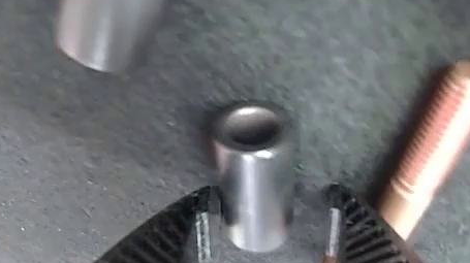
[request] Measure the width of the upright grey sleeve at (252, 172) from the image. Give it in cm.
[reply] approx. 2.0 centimeters
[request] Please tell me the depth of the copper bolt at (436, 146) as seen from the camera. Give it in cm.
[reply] approx. 10.8 centimeters
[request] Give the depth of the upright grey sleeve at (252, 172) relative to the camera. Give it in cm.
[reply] approx. 11.4 centimeters
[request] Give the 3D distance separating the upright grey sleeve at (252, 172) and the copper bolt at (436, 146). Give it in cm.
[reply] approx. 4.3 centimeters
